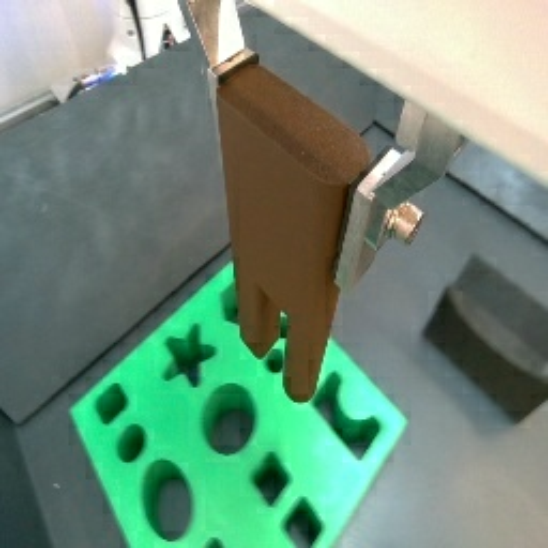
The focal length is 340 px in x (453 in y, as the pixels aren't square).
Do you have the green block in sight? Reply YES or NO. YES.
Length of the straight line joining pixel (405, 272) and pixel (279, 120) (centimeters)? 38.5 centimetres.
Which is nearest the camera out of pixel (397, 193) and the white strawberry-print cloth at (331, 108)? White strawberry-print cloth not visible.
